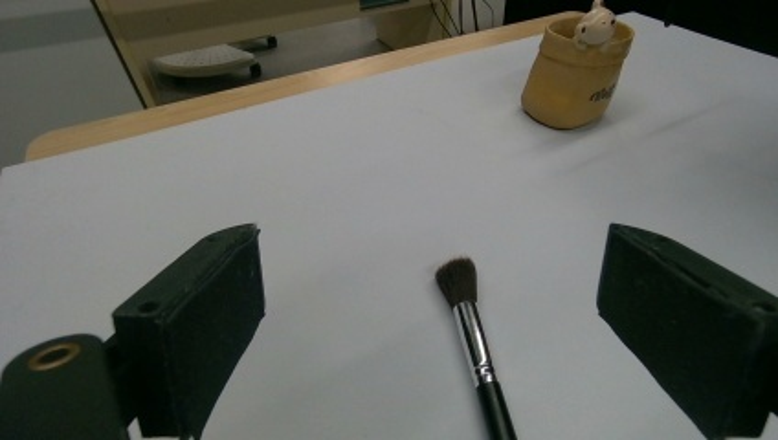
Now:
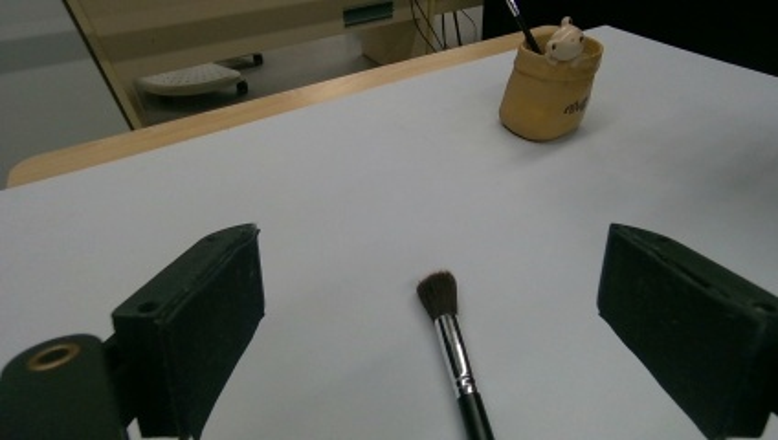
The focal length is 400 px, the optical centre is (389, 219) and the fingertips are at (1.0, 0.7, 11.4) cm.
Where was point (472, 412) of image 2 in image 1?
[491, 401]
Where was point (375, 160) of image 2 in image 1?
[392, 144]
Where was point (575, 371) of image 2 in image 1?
[597, 364]
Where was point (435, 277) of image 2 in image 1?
[455, 263]
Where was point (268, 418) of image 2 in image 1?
[277, 403]
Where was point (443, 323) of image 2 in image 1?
[462, 310]
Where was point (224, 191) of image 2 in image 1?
[237, 173]
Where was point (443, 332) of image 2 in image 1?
[461, 319]
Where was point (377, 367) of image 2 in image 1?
[393, 353]
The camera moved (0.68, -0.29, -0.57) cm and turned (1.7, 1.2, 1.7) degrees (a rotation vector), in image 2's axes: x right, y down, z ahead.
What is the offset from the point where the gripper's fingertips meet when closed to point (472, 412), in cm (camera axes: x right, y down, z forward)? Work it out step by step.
Same point in image 1: (491, 401)
Lens distortion: small
With the camera's turn undone = (491, 401) rotated by (-1.7, -1.2, -1.7) degrees = (489, 411)
Disparity in x = 489 - 472 = 17 px
Pixels from centre = 489 - 389 = 100 px
Depth = (focal length · move right - pixels from centre · move ahead) / disparity = (400 · 0.68 - 100 · (-0.57)) / 17 = (272 - (-57)) / 17 = 329 / 17 = 19.4 cm
Right of the camera ≈ 4.1 cm
Down from the camera ≈ 9.5 cm
From the fingertips = (right, down, depth) - fingertips = (4.1, 9.5, 19.4) - (1.0, 0.7, 11.4) = (3.1, 8.8, 8.0) cm
Between the fingers? no
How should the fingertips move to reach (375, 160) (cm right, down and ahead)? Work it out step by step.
Same point in image 1: (392, 144)
Lens distortion: small
With the camera's turn undone = (392, 144) rotated by (-1.7, -1.2, -1.7) degrees = (382, 156)
Disparity in x = 382 - 375 = 7 px, too small to triangulate
Estimated depth ≈ 36.5 cm
Right of the camera = (x - centre x) · depth / focal length = (375 - 389) · 36.5 / 400 = -1.3 cm
Down from the camera = (y - centre y) · depth / focal length = (160 - 219) · 36.5 / 400 = -5.4 cm
From the fingertips = (right, down, depth) - fingertips = (-1.3, -5.4, 36.5) - (1.0, 0.7, 11.4) = (-2.3, -6.1, 25.1) cm
Between the fingers? no
